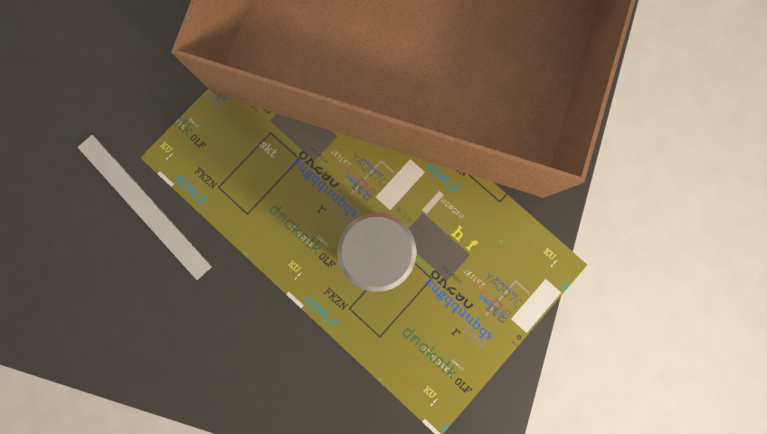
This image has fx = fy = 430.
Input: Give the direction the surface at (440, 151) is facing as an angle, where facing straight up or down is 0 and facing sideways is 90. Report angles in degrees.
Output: 90 deg
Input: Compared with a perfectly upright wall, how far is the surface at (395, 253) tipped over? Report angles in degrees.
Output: 90 deg
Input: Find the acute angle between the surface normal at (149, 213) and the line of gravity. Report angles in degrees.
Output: 0 deg
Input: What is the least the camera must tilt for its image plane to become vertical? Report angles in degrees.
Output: 84 deg
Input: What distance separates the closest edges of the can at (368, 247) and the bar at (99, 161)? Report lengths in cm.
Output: 15.2 cm
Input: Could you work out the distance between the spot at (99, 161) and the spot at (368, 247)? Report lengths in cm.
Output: 34.5 cm
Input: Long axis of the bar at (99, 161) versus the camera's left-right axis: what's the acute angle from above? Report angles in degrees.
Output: 47 deg
